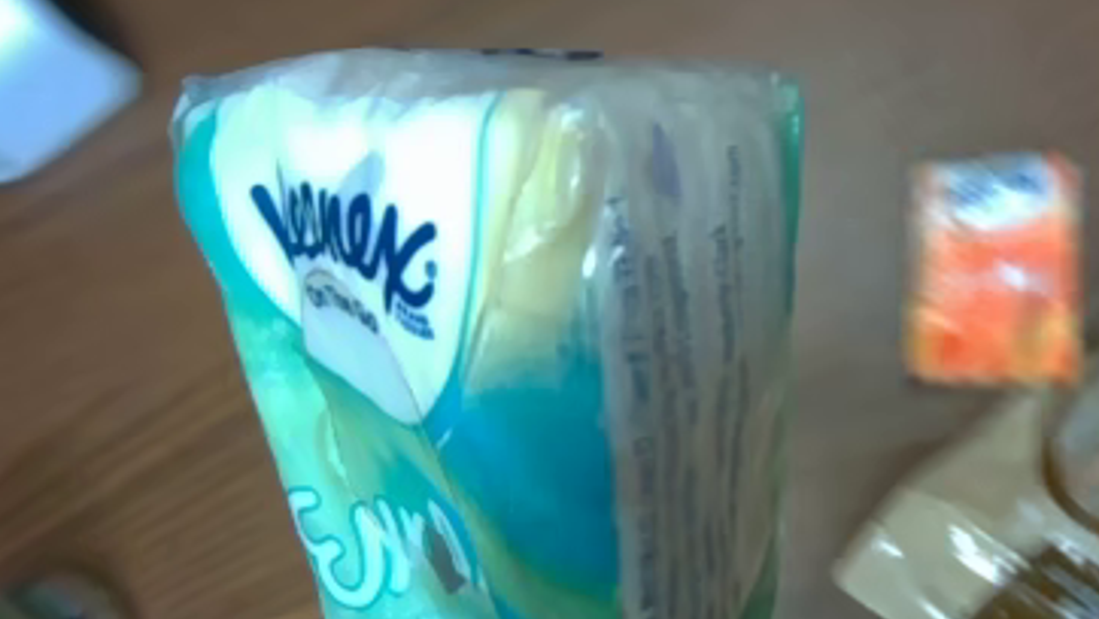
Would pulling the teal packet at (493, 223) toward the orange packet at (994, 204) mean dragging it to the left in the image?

no

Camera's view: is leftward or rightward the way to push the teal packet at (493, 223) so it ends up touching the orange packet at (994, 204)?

rightward

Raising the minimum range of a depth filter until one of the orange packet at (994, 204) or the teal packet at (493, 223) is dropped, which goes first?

the teal packet

